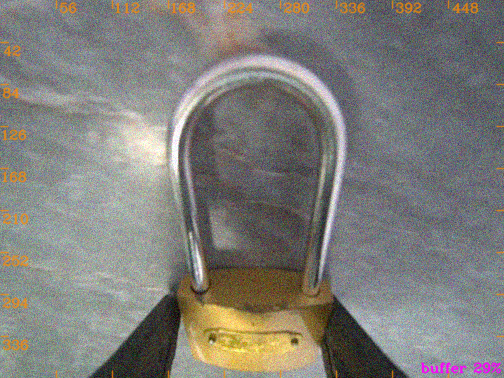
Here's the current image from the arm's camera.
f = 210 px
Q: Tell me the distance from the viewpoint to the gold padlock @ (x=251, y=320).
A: 3.0in
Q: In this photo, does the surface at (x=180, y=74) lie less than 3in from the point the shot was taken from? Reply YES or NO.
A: YES
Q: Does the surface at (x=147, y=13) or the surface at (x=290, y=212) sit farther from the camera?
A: the surface at (x=290, y=212)
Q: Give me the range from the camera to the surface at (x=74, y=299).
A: 3.9in
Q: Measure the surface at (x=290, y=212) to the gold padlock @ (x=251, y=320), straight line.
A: 1.5in
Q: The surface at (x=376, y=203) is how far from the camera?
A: 2.9in
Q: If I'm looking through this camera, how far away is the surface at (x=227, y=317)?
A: 3.0in
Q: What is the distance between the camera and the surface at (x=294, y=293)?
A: 3.1in
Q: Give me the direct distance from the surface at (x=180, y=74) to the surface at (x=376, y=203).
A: 2.8in
